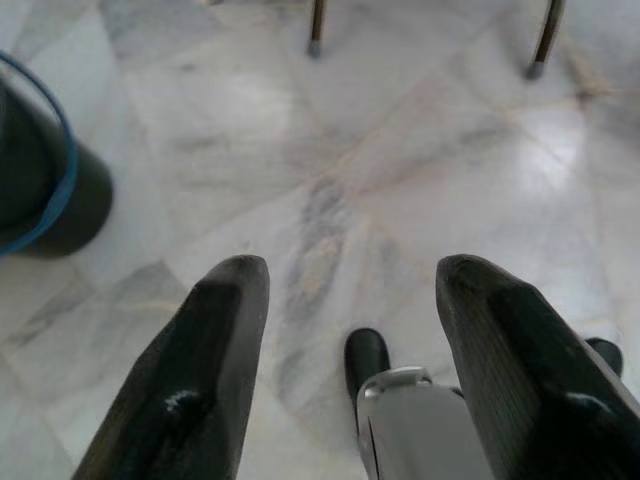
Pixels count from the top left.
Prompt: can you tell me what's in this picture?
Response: two dark gripper fingers point down over a pale marble floor, with a dark bin with a blue rim on the left, two thin legs at the top and a shiny metal object with dark rounded ends near the bottom.

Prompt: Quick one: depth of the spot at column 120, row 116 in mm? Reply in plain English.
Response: In camera coordinates, the spot at column 120, row 116 has a depth of 825 millimetres.

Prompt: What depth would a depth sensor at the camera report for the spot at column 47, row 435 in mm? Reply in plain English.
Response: The spot at column 47, row 435 is at a depth of 691 millimetres.

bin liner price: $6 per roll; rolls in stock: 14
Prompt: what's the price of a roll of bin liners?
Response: it's $6 per roll.

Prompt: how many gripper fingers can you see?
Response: two

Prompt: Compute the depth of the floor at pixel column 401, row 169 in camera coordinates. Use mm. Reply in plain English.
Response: In this image, the depth of the floor at pixel column 401, row 169 is roughly 719 millimetres.

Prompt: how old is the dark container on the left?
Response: i can't tell its age from a photo.

